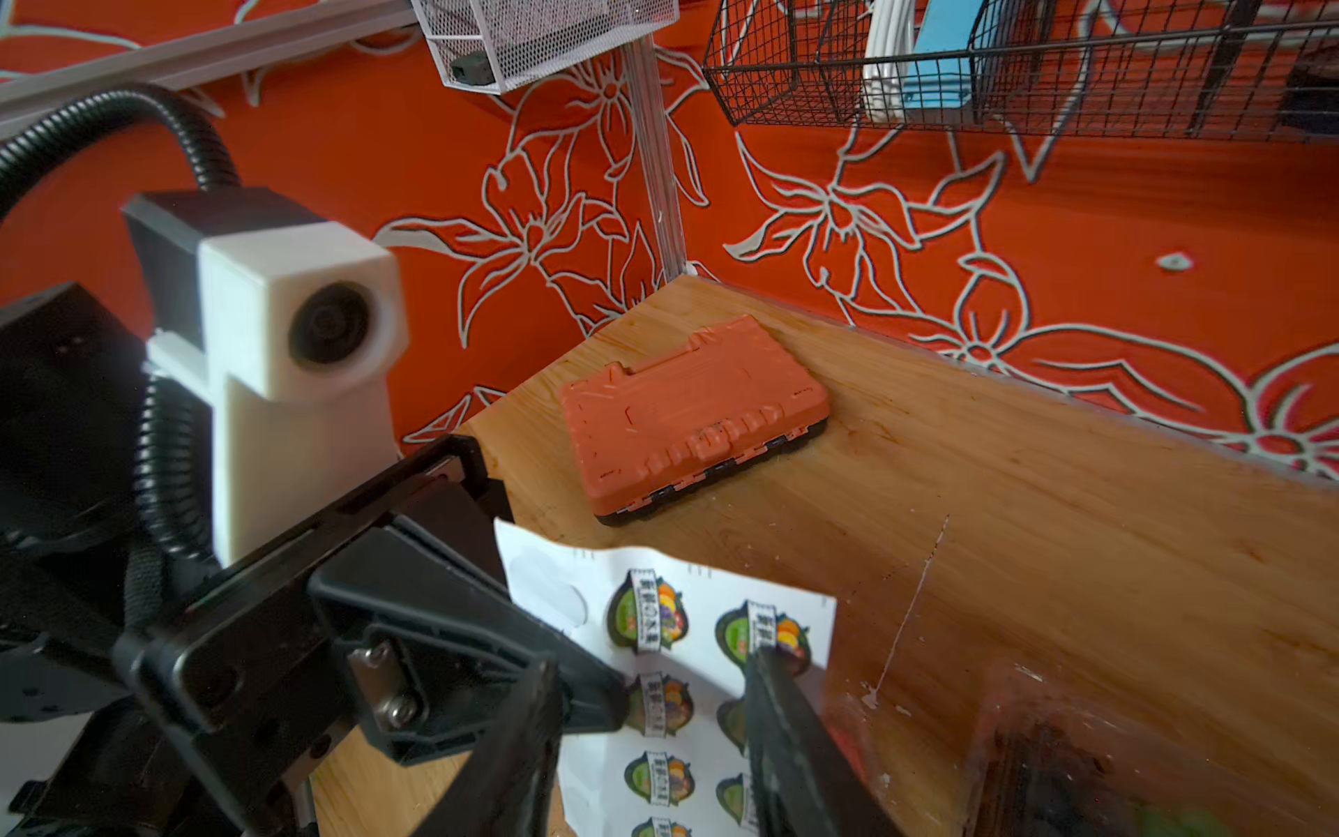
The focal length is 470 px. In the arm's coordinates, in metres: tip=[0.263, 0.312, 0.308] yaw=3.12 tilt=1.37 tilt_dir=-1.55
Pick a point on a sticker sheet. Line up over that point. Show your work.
Sticker sheet: pixel (595, 769)
Going straight down, the gripper lands at: (674, 711)
Gap right in the picture: about -0.025 m
Gap up in the picture: about -0.003 m
Picture right, in the arm's axes = (cos(yaw), sin(yaw)) = (cos(3.12), sin(3.12)) = (-1.000, 0.022)
Picture up, in the arm's axes = (-sin(yaw), cos(yaw)) = (-0.022, -1.000)
Move = gap right * picture right + gap up * picture up = -0.025 * (-1.000, 0.022) + (-0.003) * (-0.022, -1.000) = (0.025, 0.002) m
New position = tip + move = (0.263, 0.312) + (0.025, 0.002) = (0.288, 0.314) m
Length of the move = sqrt(0.025^2 + 0.002^2) = 0.025 m
Lined up before the move (within 0.02 m)? 0.025 >= 0.02, so no
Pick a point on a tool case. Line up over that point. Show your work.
Tool case: pixel (690, 420)
Going straight down, the gripper lands at: (674, 711)
Gap right in the picture: about -0.014 m, after correcting for the viewing angle (in raw pixels, the point is right of the landing spot)
Gap up in the picture: about 0.337 m
Picture right, in the arm's axes = (cos(yaw), sin(yaw)) = (cos(3.12), sin(3.12)) = (-1.000, 0.022)
Picture up, in the arm's axes = (-sin(yaw), cos(yaw)) = (-0.022, -1.000)
Move = gap right * picture right + gap up * picture up = -0.014 * (-1.000, 0.022) + 0.337 * (-0.022, -1.000) = (0.007, -0.337) m
New position = tip + move = (0.263, 0.312) + (0.007, -0.337) = (0.270, -0.025) m
Length of the move = sqrt(0.007^2 + (-0.337)^2) = 0.337 m
Lined up before the move (within 0.02 m)? 0.337 >= 0.02, so no
